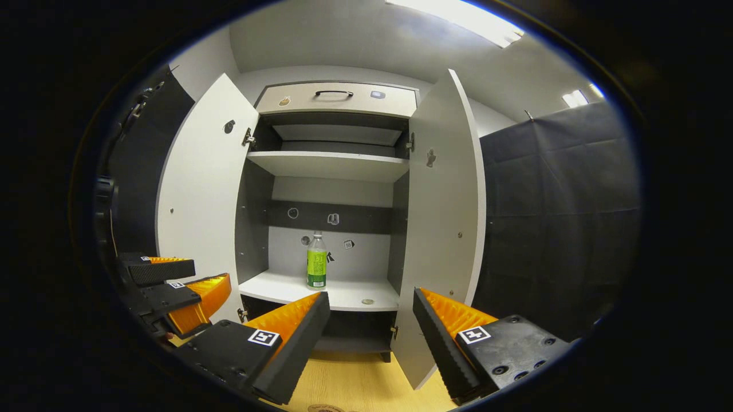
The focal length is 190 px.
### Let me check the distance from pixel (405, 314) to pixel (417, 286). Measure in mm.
119 millimeters

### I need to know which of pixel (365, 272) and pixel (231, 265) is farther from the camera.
pixel (365, 272)

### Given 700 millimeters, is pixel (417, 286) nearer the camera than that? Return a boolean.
true

